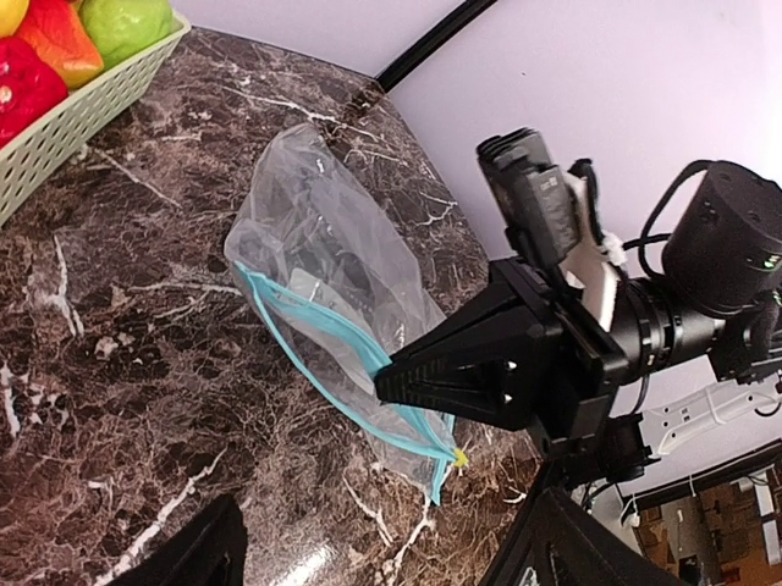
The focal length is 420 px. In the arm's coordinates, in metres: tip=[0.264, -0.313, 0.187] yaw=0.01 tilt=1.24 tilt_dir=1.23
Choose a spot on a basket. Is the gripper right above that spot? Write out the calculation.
Basket: pixel (31, 158)
Where the gripper would land: (170, 532)
Error right in the picture ≈ -0.158 m
Error up in the picture ≈ 0.155 m
Picture right, in the arm's axes = (cos(yaw), sin(yaw)) = (cos(0.01), sin(0.01)) = (1.000, 0.010)
Picture up, in the arm's axes = (-sin(yaw), cos(yaw)) = (-0.010, 1.000)
Move = error right × picture right + error up × picture up = -0.158 × (1.000, 0.010) + 0.155 × (-0.010, 1.000) = (-0.160, 0.153) m
Target = tip + move = (0.264, -0.313) + (-0.160, 0.153) = (0.104, -0.160) m
Length of the move = √((-0.160)² + 0.153²) = 0.221 m
Lined up (within 0.02 m)? 0.221 ≥ 0.02, so no
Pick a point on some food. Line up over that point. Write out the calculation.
Food: pixel (124, 27)
Where the gripper would land: (170, 532)
Error right in the picture ≈ -0.168 m
Error up in the picture ≈ 0.263 m
Picture right, in the arm's axes = (cos(yaw), sin(yaw)) = (cos(0.01), sin(0.01)) = (1.000, 0.010)
Picture up, in the arm's axes = (-sin(yaw), cos(yaw)) = (-0.010, 1.000)
Move = error right × picture right + error up × picture up = -0.168 × (1.000, 0.010) + 0.263 × (-0.010, 1.000) = (-0.171, 0.261) m
Target = tip + move = (0.264, -0.313) + (-0.171, 0.261) = (0.093, -0.052) m
Length of the move = √((-0.171)² + 0.261²) = 0.312 m
Lined up already (within 0.02 m)? 0.312 ≥ 0.02, so no
